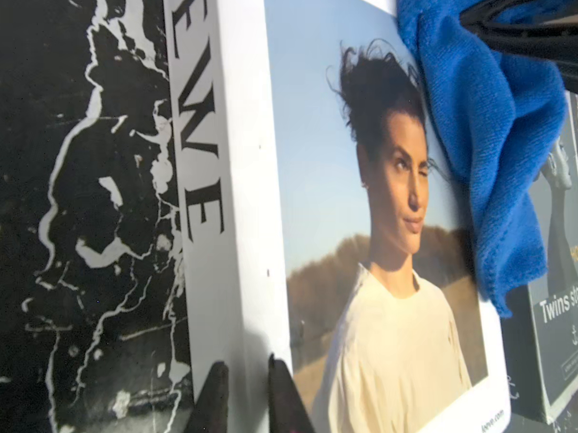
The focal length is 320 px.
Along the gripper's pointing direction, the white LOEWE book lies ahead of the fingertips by 1.6 inches.
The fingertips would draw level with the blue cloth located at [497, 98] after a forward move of 3.8 inches.
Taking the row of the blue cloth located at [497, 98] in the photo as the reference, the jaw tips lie below it.
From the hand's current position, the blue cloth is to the right.
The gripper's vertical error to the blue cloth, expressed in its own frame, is 2.3 inches up.
